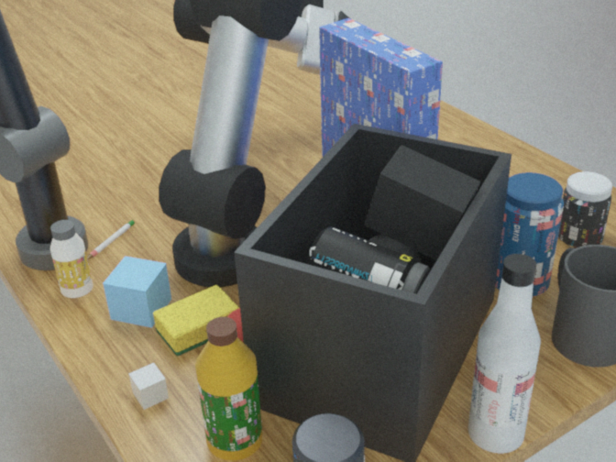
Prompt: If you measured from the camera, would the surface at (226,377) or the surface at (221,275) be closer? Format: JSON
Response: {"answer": "surface at (226,377)"}

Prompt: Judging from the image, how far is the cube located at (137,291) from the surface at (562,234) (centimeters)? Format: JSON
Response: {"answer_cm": 59.8}

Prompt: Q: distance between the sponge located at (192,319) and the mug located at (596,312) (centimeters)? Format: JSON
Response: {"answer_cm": 47.9}

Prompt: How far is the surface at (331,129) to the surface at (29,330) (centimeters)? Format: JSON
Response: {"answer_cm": 136.4}

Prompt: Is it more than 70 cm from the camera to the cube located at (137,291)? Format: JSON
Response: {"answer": true}

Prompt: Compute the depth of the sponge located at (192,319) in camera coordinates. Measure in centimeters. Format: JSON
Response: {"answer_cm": 103.8}

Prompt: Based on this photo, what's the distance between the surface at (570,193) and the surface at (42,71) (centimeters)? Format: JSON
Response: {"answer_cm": 114.7}

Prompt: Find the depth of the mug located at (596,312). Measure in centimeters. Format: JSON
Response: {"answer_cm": 95.2}

